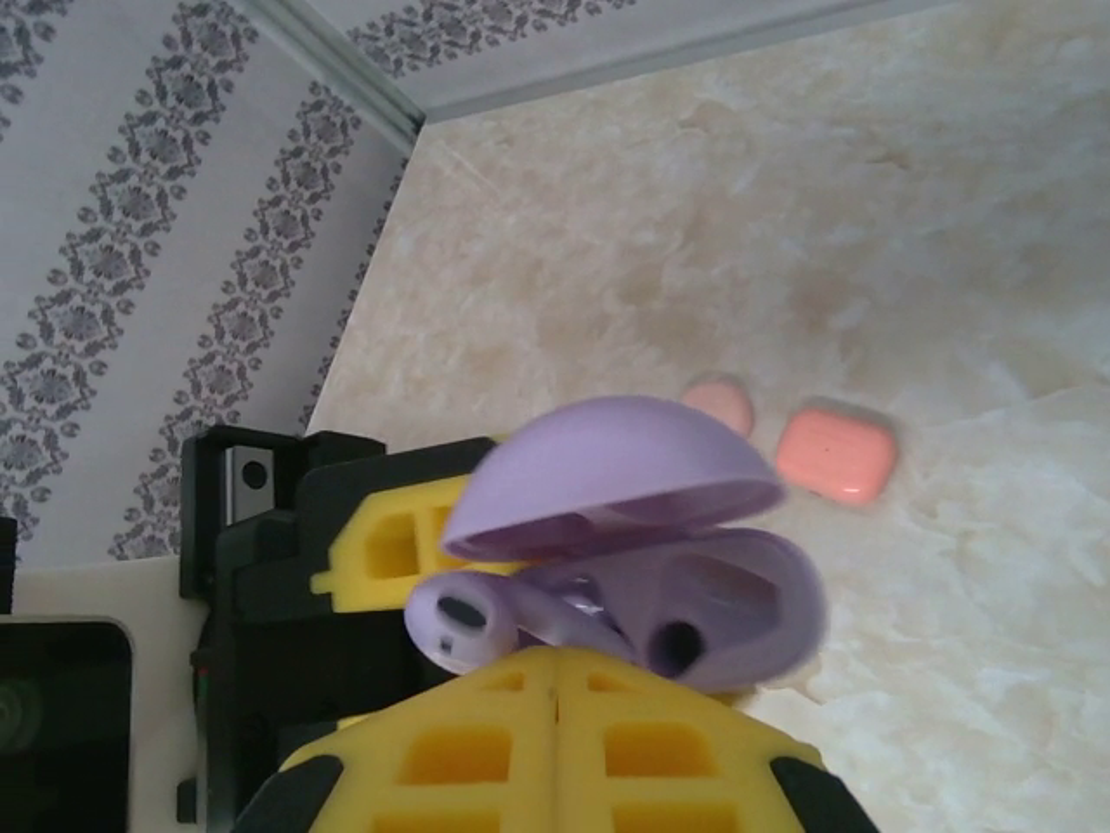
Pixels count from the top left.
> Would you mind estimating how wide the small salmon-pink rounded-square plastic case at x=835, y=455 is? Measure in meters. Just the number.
0.057
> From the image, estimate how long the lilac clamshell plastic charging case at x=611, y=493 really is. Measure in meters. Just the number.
0.047
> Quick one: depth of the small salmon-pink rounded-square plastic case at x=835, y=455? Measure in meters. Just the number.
0.361
